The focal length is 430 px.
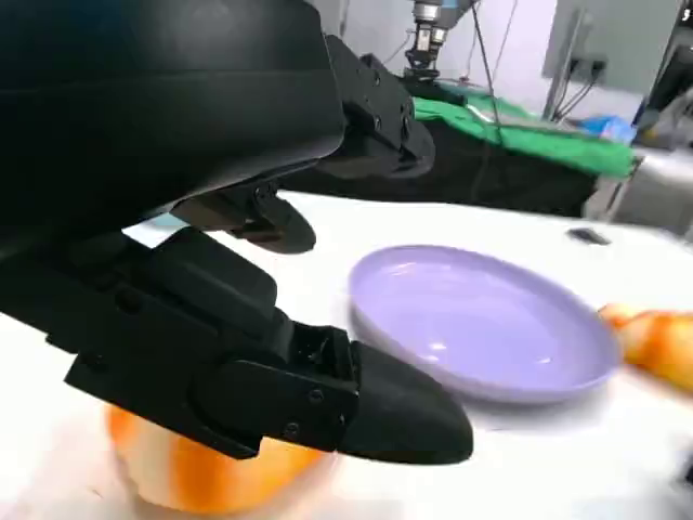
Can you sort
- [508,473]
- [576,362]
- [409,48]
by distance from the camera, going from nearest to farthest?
[508,473], [576,362], [409,48]

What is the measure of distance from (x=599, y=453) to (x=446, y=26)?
1281 millimetres

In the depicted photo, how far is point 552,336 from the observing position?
33.3cm

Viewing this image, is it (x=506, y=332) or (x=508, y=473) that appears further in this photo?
(x=506, y=332)

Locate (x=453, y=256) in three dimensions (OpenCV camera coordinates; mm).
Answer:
(96, -5, 406)

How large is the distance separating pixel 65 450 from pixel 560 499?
24.2cm

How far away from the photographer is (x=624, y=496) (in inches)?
8.68

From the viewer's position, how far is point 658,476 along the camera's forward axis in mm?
236

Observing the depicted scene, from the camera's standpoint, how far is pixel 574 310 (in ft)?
1.128

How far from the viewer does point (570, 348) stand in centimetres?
31.7

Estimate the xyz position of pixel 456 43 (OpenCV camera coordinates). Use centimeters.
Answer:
(41.2, -86.6, 167.8)

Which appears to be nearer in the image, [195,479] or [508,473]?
[195,479]

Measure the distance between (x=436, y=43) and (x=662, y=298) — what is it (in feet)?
3.399

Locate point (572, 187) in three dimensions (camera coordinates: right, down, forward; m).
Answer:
(0.474, -0.160, 0.915)

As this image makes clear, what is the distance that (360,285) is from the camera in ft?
1.128

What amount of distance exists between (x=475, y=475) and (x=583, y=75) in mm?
1495

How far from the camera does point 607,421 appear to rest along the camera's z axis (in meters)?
0.271

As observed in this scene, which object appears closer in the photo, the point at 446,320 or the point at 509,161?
the point at 446,320

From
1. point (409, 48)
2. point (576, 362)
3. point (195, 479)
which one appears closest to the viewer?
point (195, 479)

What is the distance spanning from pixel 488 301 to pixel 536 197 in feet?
2.110

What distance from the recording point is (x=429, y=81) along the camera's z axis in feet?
4.307

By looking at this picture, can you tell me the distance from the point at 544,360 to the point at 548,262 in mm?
228

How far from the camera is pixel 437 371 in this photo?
253 millimetres
